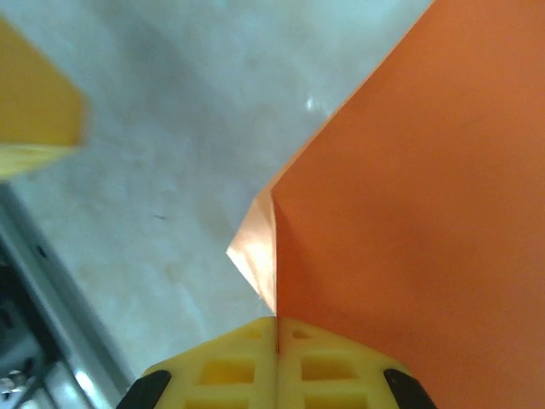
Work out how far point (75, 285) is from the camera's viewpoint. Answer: 204 millimeters
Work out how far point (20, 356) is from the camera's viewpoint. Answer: 216 millimeters
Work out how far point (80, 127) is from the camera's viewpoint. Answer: 86 millimeters
